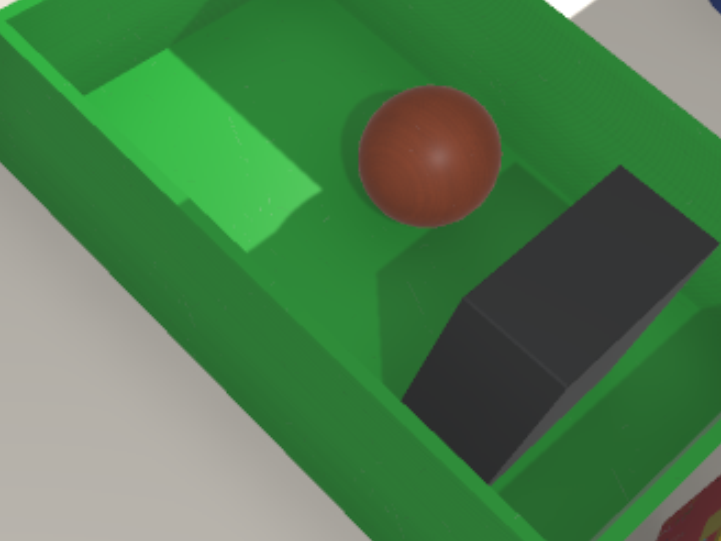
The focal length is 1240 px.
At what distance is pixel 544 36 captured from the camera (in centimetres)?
55.8

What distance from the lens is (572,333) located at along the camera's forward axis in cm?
42.8

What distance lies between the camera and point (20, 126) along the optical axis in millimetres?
498

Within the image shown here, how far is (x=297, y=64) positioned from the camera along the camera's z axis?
1.973ft

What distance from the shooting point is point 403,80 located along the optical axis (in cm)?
61.2

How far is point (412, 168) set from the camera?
1.702 ft

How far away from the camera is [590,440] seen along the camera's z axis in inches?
20.50
